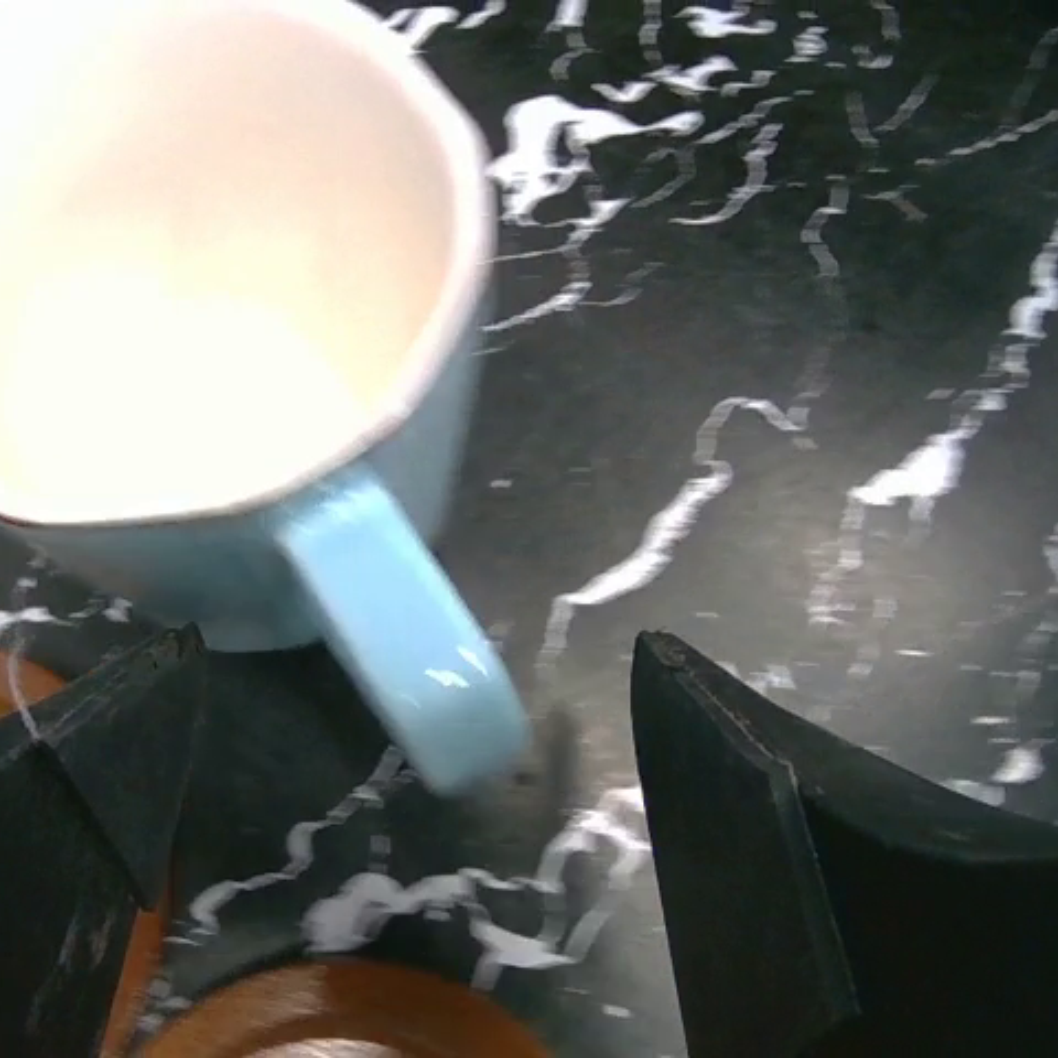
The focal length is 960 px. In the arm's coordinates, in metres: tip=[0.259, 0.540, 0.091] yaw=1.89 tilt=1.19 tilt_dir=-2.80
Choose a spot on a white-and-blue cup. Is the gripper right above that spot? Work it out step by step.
White-and-blue cup: at (241, 126)
Where the gripper would land: (409, 651)
Error right in the image ≈ -0.022 m
Error up in the image ≈ 0.070 m
Image right, in the arm's axes = (cos(yaw), sin(yaw)) = (cos(1.89), sin(1.89)) = (-0.314, 0.949)
Image up, in the arm's axes = (-sin(yaw), cos(yaw)) = (-0.949, -0.314)
Move = error right × image right + error up × image up = -0.022 × (-0.314, 0.949) + 0.070 × (-0.949, -0.314) = (-0.060, -0.043) m
New position = tip + move = (0.259, 0.540) + (-0.060, -0.043) = (0.199, 0.497) m
Length of the move = √((-0.060)² + (-0.043)²) = 0.074 m
Lined up (within 0.02 m)? 0.074 ≥ 0.02, so no
